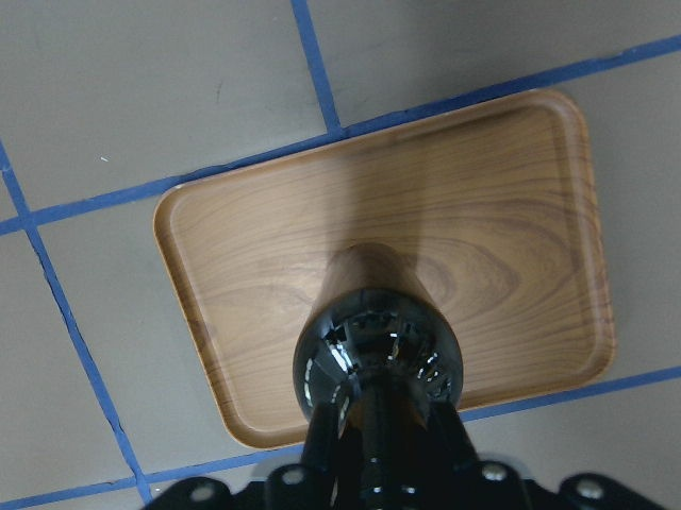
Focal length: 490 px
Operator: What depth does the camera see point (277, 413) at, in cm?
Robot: Close to 40 centimeters.
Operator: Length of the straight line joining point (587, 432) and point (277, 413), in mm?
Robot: Just about 252 millimeters.
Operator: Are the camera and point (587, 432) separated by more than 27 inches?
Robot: Nope.
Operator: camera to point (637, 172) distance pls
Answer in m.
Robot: Approximately 0.34 meters.
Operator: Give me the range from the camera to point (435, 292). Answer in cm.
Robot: Looks like 37 centimeters.
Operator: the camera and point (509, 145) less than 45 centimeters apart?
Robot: Yep.
